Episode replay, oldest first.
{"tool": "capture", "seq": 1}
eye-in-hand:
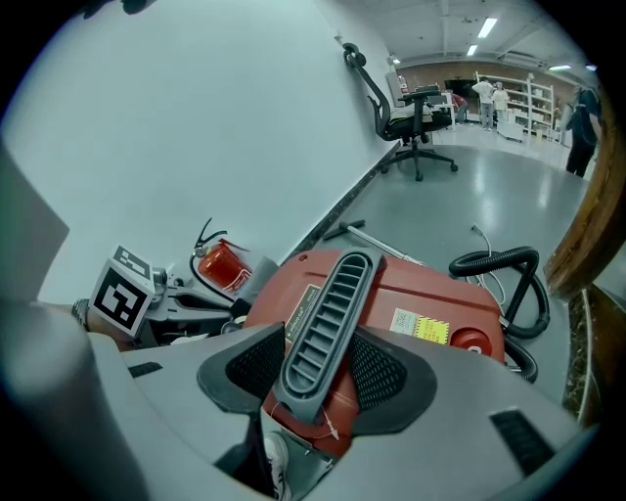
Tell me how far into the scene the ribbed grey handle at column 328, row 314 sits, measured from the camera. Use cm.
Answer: approximately 9.5 centimetres
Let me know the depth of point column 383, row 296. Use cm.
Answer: approximately 12.1 centimetres
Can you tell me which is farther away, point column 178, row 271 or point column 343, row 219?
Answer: point column 343, row 219
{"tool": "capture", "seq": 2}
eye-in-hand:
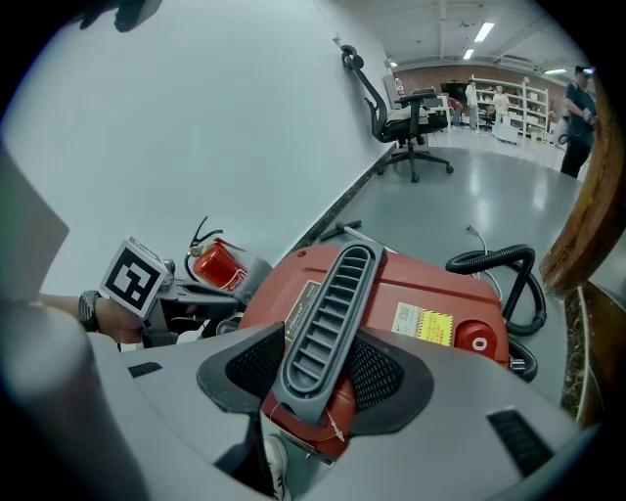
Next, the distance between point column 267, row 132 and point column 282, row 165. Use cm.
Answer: approximately 16.2 centimetres
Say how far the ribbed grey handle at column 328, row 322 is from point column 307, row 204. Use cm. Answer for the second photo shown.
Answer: approximately 76.3 centimetres
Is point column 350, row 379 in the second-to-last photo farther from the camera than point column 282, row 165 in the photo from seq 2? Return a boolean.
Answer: false
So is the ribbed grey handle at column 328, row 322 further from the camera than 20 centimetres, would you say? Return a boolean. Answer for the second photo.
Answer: false
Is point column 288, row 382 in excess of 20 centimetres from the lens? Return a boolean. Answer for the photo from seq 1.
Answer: false
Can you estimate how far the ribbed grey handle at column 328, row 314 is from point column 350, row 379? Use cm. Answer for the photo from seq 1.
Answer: approximately 6.0 centimetres
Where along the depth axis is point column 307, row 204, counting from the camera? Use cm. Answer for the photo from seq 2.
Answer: approximately 79.1 centimetres
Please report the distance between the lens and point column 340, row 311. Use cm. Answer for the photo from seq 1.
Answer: approximately 9.0 centimetres
